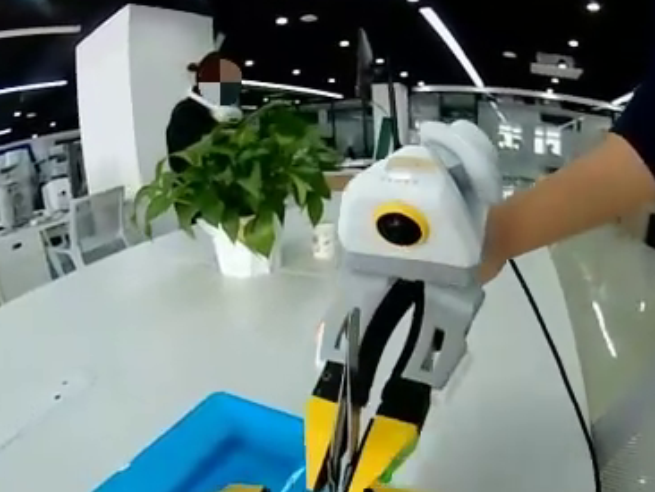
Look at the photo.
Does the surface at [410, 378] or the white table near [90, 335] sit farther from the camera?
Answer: The white table near [90, 335].
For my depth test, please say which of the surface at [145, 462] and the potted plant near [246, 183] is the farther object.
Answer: The potted plant near [246, 183].
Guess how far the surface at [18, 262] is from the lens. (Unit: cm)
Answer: 190.3 cm.
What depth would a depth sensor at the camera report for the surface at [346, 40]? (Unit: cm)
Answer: 446.4 cm.
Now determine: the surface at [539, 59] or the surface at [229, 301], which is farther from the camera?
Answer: The surface at [539, 59].
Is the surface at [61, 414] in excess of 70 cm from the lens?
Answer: No.
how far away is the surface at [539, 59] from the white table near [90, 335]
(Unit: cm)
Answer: 598.9 cm.
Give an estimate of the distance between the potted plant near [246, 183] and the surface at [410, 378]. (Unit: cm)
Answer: 48.2 cm.
